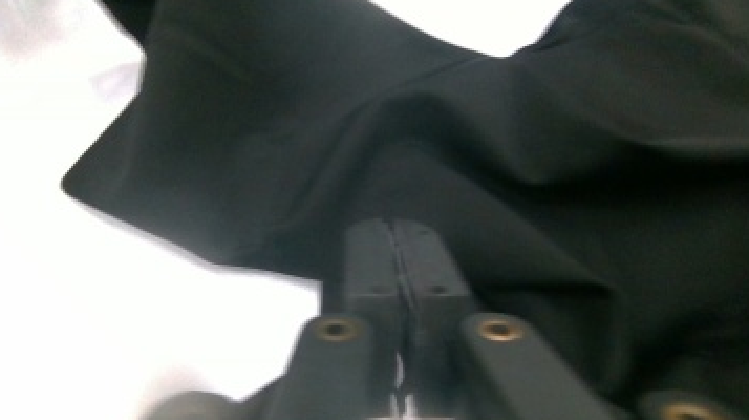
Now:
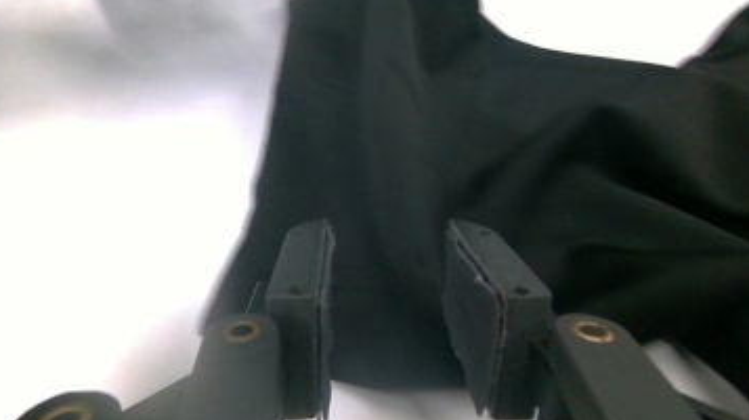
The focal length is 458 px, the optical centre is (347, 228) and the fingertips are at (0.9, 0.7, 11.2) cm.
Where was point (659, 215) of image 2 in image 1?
[461, 186]
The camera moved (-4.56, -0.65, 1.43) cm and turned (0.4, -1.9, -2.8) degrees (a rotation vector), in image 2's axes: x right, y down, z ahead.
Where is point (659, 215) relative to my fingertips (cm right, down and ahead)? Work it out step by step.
In image 1: (461, 186)
Lens distortion: small
Corrected for the turn = (461, 186) rotated by (-0.4, 1.9, 2.8) degrees = (479, 195)
Shift in x = 479 - 659 = -180 px
Pixels from centre = 479 - 347 = 132 px
Depth = (focal length × move right - pixels from centre × move ahead) / shift = (458 × (-4.56) - 132 × 1.43) / (-180) = (-2088.48 - 188.76) / (-180) = -2277.24 / (-180) = 12.7 cm
Right of the camera ≈ 8.8 cm
Down from the camera ≈ -0.4 cm
Offset = (right, down, depth) - fingertips = (8.8, -0.4, 12.7) - (0.9, 0.7, 11.2) = (7.9, -1.1, 1.5) cm
Would closing now pinch that exact spot? no
